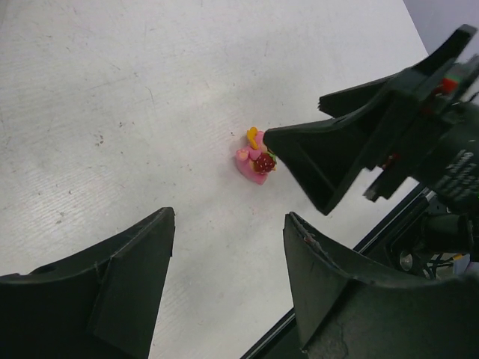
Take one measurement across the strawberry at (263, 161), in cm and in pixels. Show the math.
Actual size ≈ 2.1 cm
Endpoints: (258, 157), (272, 169)
Size in pixels = sqrt((272 - 258)^2 + (169 - 157)^2) = 18 px
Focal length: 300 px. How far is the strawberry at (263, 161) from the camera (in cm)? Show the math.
Distance = focal length * actual size / size in pixels = 300 * 2.1 / 18 = 35.0 cm
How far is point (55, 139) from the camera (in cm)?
26.2
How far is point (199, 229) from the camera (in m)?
0.310
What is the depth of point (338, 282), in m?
0.068
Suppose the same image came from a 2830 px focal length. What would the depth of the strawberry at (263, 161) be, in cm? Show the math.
Distance = focal length * actual size / size in pixels = 2830 * 2.1 / 18 = 330.2 cm
